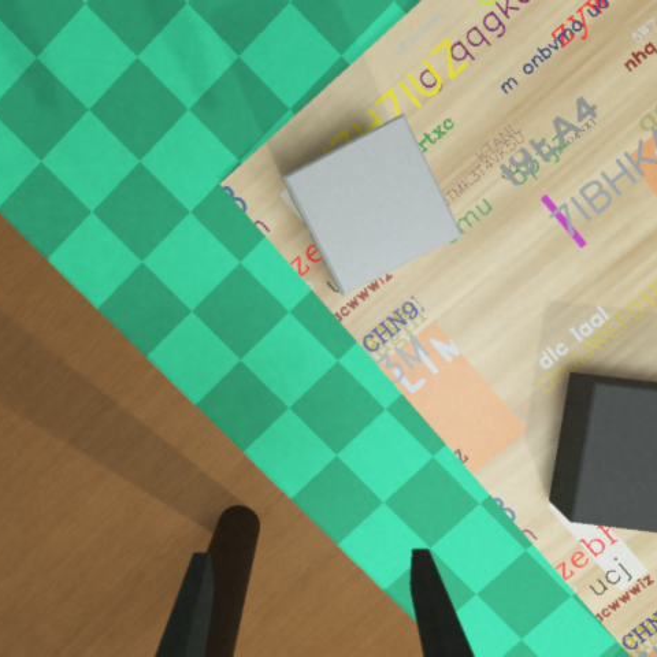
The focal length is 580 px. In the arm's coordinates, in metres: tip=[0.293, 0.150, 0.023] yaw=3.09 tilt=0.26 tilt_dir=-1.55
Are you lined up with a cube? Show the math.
Cube: pixel (372, 205)
Going straight down, the gripper lands at: (312, 447)
Error right in the image ~ 0.023 m
Error up in the image ~ 0.097 m
Image right, in the arm's axes = (cos(yaw), sin(yaw)) = (cos(3.09), sin(3.09)) = (-0.999, 0.052)
Image up, in the arm's axes = (-sin(yaw), cos(yaw)) = (-0.052, -0.999)
Move = error right * image right + error up * image up = 0.023 * (-0.999, 0.052) + 0.097 * (-0.052, -0.999) = (-0.028, -0.096) m
Goal = tip + move = (0.293, 0.150) + (-0.028, -0.096) = (0.265, 0.054) m
Distance to move = sqrt((-0.028)**2 + (-0.096)**2) = 0.100 m
Lined up (within 0.02 m)? 0.100 >= 0.02, so no
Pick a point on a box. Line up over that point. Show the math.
Box: pixel (653, 456)
Going straight down, the gripper lands at: (312, 447)
Error right in the image ~ 0.131 m
Error up in the image ~ 0.002 m
Image right, in the arm's axes = (cos(yaw), sin(yaw)) = (cos(3.09), sin(3.09)) = (-0.999, 0.052)
Image up, in the arm's axes = (-sin(yaw), cos(yaw)) = (-0.052, -0.999)
Move = error right * image right + error up * image up = 0.131 * (-0.999, 0.052) + 0.002 * (-0.052, -0.999) = (-0.131, 0.005) m
Goal = tip + move = (0.293, 0.150) + (-0.131, 0.005) = (0.162, 0.155) m
Distance to move = sqrt((-0.131)**2 + 0.005**2) = 0.131 m
Lined up already (within 0.02 m)? 0.131 >= 0.02, so no
